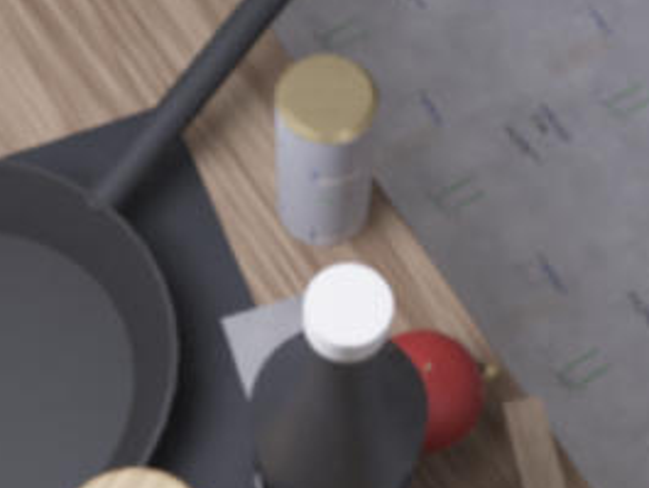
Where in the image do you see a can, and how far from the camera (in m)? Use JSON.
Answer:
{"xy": [324, 148], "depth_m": 0.712}

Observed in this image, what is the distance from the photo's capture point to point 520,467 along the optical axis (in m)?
0.751

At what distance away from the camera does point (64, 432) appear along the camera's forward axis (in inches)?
30.42

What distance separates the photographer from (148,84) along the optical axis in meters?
0.869

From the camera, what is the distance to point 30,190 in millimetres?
800

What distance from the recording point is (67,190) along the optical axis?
79.1 centimetres

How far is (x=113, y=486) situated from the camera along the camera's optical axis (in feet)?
2.065

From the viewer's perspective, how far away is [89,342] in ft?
2.607

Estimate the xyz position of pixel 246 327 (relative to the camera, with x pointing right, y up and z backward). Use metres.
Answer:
(-0.044, -0.047, -0.800)

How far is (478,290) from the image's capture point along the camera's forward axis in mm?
1607
